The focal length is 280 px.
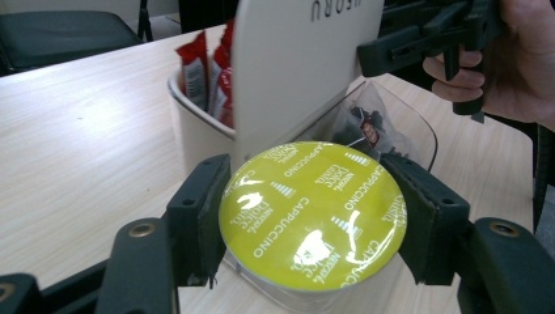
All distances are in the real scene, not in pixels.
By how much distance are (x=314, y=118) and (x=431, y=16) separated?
0.416ft

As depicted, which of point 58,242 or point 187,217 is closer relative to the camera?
point 187,217

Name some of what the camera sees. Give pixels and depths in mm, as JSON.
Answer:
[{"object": "capsule", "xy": [312, 213], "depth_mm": 74}]

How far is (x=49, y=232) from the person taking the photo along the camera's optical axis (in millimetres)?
224

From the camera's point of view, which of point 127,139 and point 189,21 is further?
point 189,21

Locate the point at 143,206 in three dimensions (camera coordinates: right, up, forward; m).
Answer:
(-0.120, -0.045, 0.256)

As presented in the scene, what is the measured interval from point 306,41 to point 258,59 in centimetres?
3.8

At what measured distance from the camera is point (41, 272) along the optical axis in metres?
0.202

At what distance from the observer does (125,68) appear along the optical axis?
1.364 feet

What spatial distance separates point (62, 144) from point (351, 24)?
0.984 ft

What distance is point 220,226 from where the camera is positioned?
0.246ft

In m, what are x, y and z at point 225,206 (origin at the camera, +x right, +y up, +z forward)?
(-0.014, -0.014, 0.078)

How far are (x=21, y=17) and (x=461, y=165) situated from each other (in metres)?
1.292

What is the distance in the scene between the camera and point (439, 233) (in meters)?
0.069

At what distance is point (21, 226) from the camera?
223 mm

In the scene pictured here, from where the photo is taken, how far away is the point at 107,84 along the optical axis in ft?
1.246

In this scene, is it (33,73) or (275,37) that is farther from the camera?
(33,73)

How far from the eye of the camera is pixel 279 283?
0.064 m
